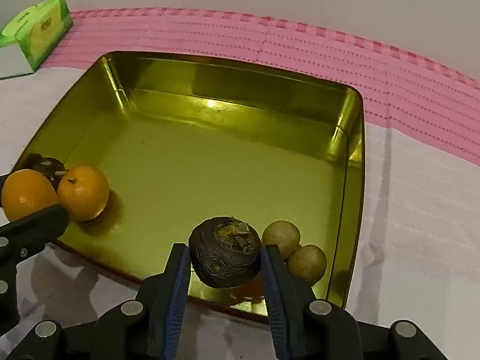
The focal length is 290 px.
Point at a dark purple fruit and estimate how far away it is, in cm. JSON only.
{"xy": [225, 252], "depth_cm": 11.8}
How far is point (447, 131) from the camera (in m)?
0.241
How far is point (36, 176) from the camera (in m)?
0.146
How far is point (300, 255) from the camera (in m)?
0.165
